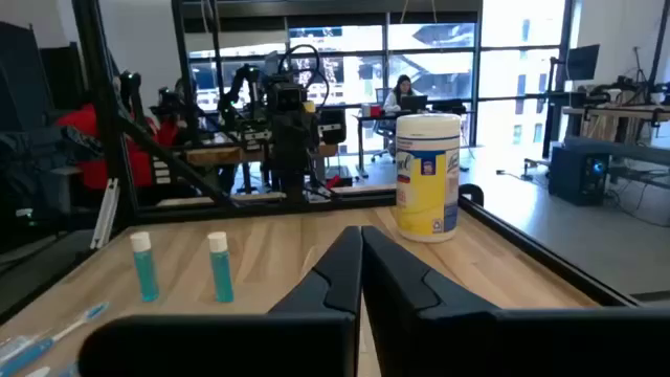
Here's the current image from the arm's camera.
<question>Would a rule saying the gripper must be to the right of the white cap at (217,237), in the camera's view, be satisfied?</question>
<answer>yes</answer>
<question>If the blue bottle at (140,241) were moved to the opposite side of the gripper, would it then be to the right of the gripper from the camera's view?</question>
<answer>yes</answer>
<question>In a horizontally flipped print of this photo, which half, left or right, should you tell a friend to check for the white cap at (217,237)?</question>
<answer>right</answer>
<question>If the robot shifts sideways to the camera's right, does it go toward or away from the blue bottle at (140,241)?</question>
<answer>away from</answer>
